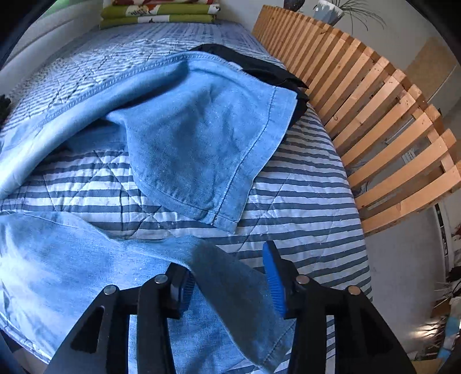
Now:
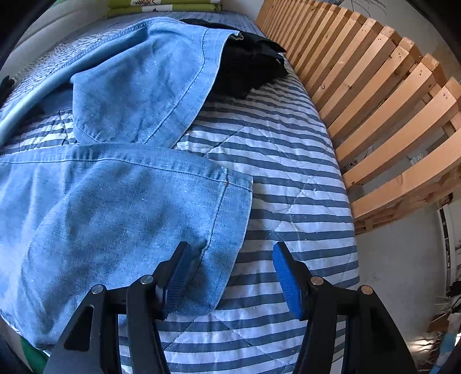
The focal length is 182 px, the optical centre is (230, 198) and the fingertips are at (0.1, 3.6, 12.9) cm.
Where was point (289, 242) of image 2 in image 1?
[329, 262]
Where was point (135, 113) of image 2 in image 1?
[206, 168]
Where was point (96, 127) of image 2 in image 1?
[170, 184]
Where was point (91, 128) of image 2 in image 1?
[166, 185]
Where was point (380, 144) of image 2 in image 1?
[385, 177]
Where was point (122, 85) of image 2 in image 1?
[185, 137]
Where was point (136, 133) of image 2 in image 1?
[212, 189]
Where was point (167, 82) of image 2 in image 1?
[232, 138]
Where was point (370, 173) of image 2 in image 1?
[376, 200]
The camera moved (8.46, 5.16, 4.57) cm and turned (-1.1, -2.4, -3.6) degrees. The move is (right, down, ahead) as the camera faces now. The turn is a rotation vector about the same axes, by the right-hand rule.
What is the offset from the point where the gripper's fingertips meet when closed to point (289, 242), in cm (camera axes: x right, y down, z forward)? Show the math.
Match in image 1: (329, 262)
Lens distortion: too large to triangulate
Depth ≈ 16.4 cm
Right of the camera ≈ 5.7 cm
Down from the camera ≈ 4.3 cm
Offset = (right, down, depth) − fingertips = (5.7, 4.3, 16.4) − (0.1, 3.6, 12.9) = (5.6, 0.7, 3.5) cm
Between the fingers? no
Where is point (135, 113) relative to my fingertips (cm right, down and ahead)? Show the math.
Match in image 1: (206, 168)
Lens distortion: too large to triangulate
Depth ≈ 15.6 cm
Right of the camera ≈ -10.0 cm
Down from the camera ≈ -8.9 cm
Offset = (right, down, depth) − fingertips = (-10.0, -8.9, 15.6) − (0.1, 3.6, 12.9) = (-10.1, -12.5, 2.7) cm
Between the fingers? no
